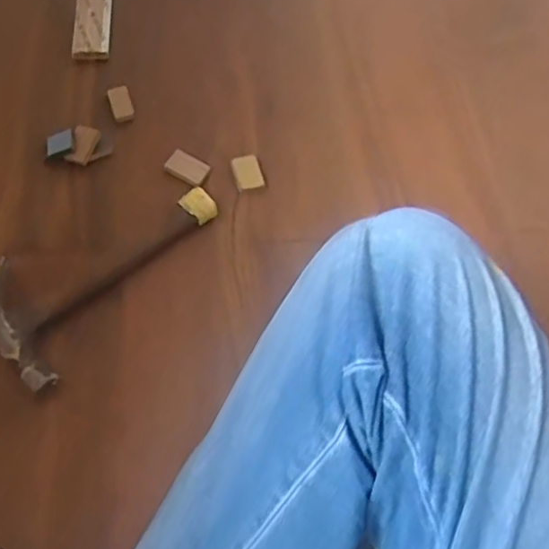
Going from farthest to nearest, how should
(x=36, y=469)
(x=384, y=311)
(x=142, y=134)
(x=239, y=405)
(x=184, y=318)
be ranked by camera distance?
(x=142, y=134) > (x=184, y=318) > (x=36, y=469) > (x=239, y=405) > (x=384, y=311)

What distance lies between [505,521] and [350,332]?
0.155 metres

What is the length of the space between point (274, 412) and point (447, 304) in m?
0.147

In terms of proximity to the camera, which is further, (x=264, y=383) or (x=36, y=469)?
(x=36, y=469)

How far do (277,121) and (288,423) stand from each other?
1.427 feet

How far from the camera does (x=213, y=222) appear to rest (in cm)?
73.6

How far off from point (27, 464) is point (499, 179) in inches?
24.76

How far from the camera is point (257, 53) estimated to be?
2.637 feet

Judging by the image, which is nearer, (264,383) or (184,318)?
(264,383)

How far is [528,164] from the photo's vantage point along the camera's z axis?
0.831m

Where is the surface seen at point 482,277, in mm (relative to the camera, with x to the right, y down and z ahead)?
(142, 1, 476)

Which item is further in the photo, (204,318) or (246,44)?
(246,44)

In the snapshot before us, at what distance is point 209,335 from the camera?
2.277 ft

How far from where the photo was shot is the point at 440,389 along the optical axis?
1.509 ft

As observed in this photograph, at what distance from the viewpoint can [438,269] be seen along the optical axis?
0.472 metres

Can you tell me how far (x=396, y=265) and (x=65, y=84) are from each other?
21.21 inches

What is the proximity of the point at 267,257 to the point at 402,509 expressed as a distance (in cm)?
32.3

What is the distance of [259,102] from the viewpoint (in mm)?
803

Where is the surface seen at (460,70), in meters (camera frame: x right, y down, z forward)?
(0.311, -0.350, 1.131)

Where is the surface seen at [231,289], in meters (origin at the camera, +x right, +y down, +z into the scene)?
(-0.049, 0.015, 0.714)

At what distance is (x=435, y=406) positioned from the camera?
46.1 cm

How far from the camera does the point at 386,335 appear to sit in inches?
18.50

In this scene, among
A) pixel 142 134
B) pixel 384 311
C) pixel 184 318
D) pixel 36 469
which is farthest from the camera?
pixel 142 134
